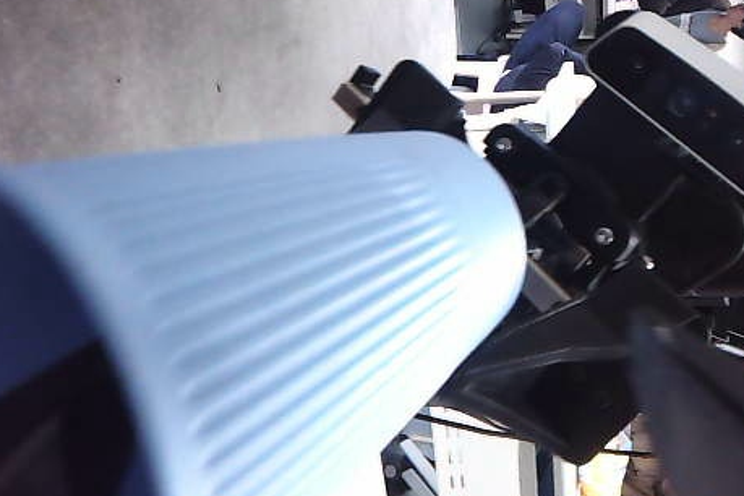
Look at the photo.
Tell me how the hand must move, in its own frame, to be at the ribbed blue cup at pixel 284,295.
Left: 1.5 centimetres, up: 1.9 centimetres and back: 1.9 centimetres.
